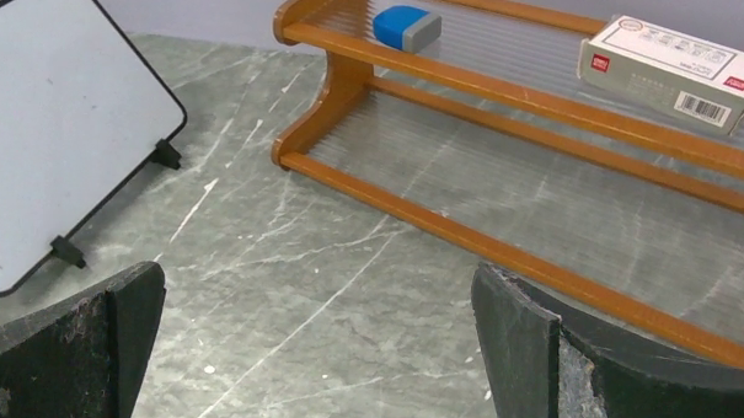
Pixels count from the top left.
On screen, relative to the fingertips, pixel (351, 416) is lower.
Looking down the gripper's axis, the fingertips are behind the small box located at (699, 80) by 212 mm.
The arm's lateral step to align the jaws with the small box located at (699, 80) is 246 mm to the right.
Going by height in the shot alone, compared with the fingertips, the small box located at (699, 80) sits higher.
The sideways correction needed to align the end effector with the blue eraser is 64 mm to the right.
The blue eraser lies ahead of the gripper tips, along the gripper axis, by 339 mm.
